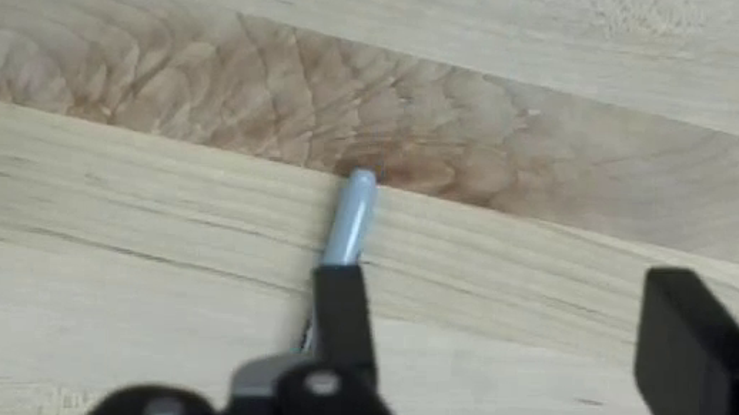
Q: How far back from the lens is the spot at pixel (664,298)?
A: roughly 159 mm
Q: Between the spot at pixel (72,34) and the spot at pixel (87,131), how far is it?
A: roughly 29 mm
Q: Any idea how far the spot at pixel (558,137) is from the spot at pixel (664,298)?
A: roughly 193 mm
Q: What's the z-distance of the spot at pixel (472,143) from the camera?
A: roughly 342 mm
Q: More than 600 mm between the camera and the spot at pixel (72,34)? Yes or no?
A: no
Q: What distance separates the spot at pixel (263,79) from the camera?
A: roughly 325 mm
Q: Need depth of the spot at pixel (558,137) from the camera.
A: roughly 348 mm
